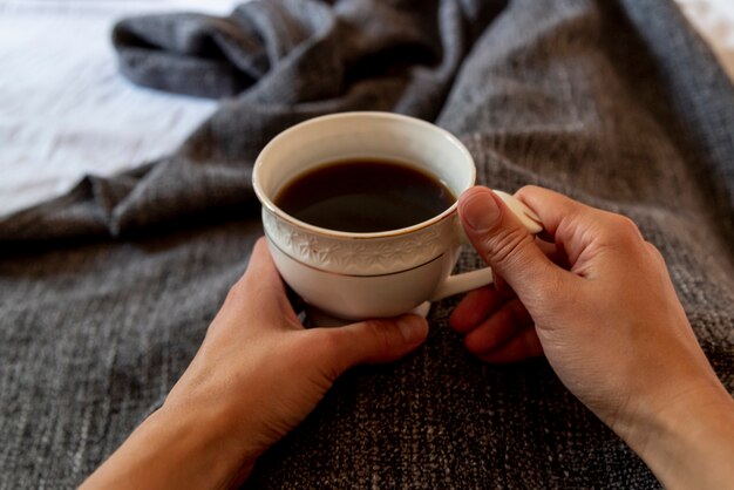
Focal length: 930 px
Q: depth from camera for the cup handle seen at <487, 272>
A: 15 inches
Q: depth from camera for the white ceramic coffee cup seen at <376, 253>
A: 14 inches
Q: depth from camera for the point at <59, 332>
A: 19 inches
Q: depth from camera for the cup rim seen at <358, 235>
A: 13 inches
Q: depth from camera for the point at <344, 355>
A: 15 inches
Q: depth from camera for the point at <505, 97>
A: 21 inches
